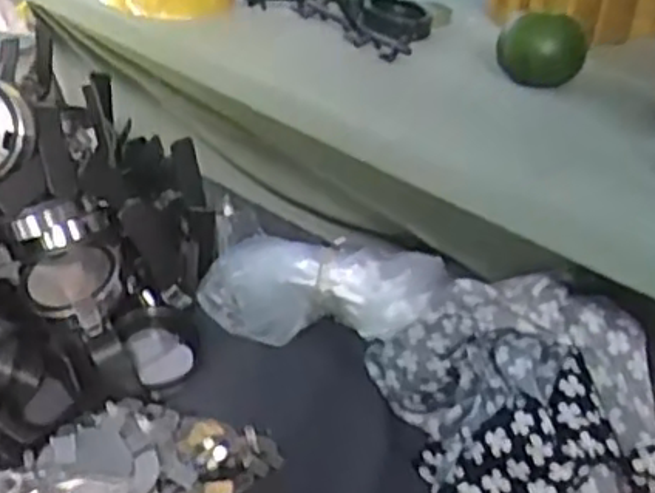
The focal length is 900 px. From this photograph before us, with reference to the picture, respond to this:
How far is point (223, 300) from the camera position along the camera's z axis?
71.8cm

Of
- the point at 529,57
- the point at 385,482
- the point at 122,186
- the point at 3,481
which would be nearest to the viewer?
the point at 3,481

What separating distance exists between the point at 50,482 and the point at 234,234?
10.93 inches

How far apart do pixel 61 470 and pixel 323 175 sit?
1.511 feet

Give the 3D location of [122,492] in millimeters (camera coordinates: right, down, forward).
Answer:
(-122, 146, 527)

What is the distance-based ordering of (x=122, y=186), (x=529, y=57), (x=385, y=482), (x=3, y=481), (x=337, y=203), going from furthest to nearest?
(x=337, y=203)
(x=529, y=57)
(x=122, y=186)
(x=385, y=482)
(x=3, y=481)

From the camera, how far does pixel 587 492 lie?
60.4cm

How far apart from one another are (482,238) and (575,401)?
0.144 m

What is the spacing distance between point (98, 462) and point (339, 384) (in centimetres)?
19.5

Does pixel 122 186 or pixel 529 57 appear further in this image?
pixel 529 57

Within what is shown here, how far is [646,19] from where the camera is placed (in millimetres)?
938

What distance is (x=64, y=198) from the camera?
0.616 metres

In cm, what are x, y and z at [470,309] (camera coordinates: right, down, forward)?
(10.4, 4.6, 65.3)

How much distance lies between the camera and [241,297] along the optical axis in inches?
28.34

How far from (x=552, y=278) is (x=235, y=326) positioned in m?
0.247

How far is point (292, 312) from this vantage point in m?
0.695

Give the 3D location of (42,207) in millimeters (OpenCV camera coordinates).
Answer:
(-197, -27, 616)

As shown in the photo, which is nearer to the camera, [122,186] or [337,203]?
[122,186]

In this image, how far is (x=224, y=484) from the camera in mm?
540

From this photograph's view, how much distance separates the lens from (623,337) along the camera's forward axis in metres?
0.624

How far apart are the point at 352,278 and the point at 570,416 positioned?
20.2cm

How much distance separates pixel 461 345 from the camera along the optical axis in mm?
651

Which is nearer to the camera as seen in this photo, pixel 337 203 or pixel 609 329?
pixel 609 329
